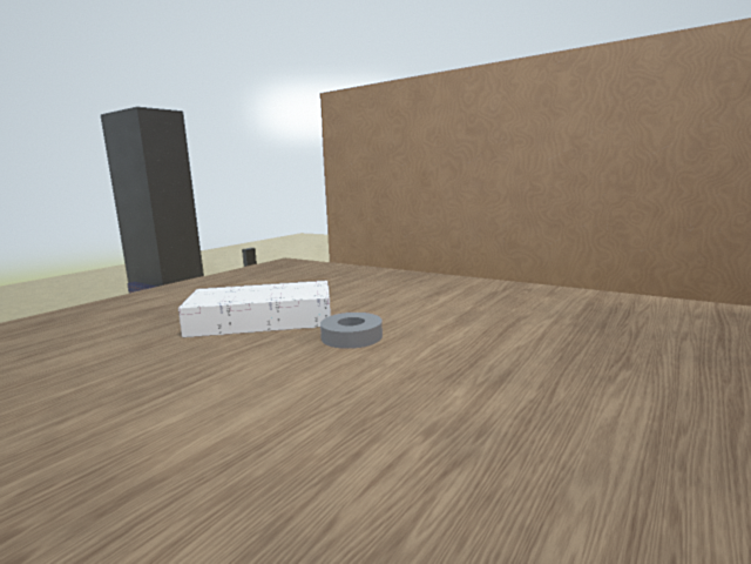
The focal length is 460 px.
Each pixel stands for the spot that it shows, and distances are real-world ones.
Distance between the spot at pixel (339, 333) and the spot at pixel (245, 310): 13.2 centimeters
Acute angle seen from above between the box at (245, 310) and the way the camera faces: 83 degrees
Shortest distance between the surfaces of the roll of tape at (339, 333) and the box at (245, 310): 1.4 centimeters
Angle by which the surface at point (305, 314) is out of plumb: 0 degrees
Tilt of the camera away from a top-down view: 77 degrees
